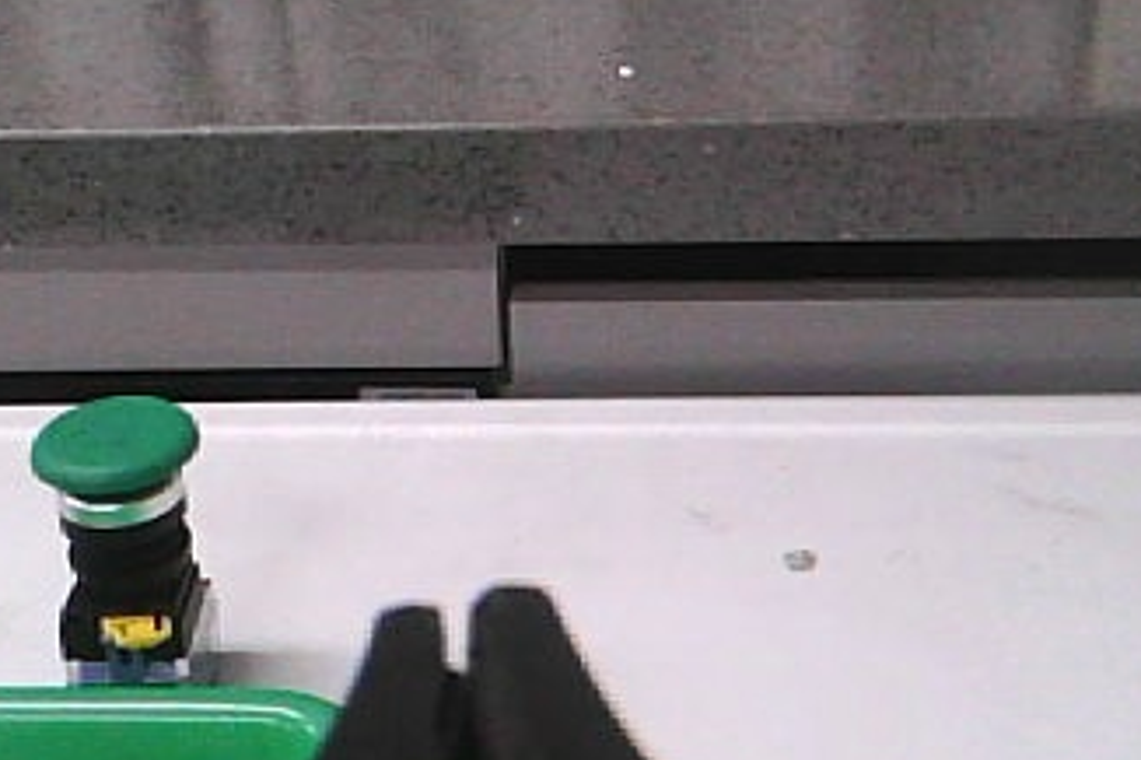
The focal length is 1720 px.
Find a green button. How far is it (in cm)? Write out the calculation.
Position in the image: (120, 446)
Edge pixels: (33, 448), (197, 448)
Size in pixels = 197 - 33 = 164 px
Physical size: about 3.7 cm
Distance = focal length * physical size / size in pixels = 1720 * 3.7 / 164 = 38.8 cm
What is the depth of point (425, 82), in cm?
56.0
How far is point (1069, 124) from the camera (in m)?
0.50
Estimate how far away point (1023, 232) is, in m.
0.52
